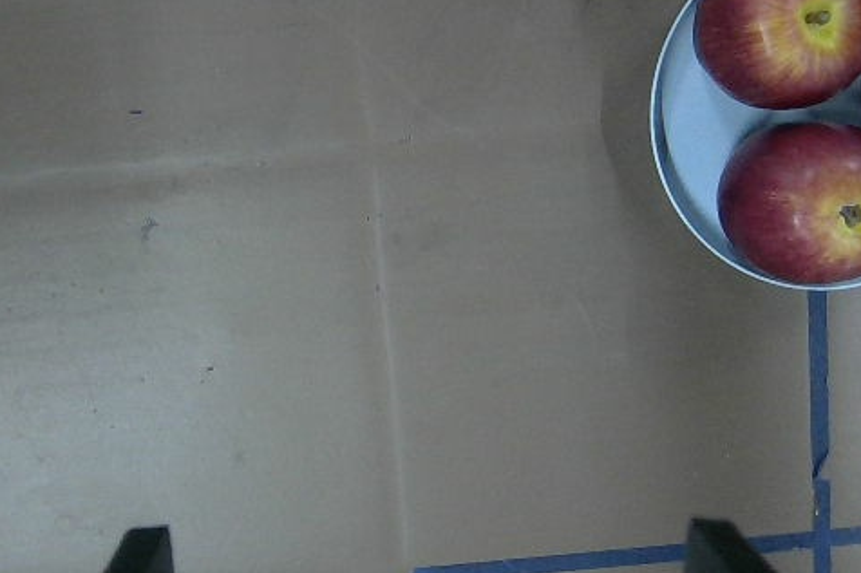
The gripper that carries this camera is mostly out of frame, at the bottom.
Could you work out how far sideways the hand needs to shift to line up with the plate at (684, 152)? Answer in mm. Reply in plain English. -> Approximately 154mm right.
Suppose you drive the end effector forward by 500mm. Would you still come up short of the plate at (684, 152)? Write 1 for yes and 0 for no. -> 0
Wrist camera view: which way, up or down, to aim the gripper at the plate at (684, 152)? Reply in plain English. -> In the picture, up.
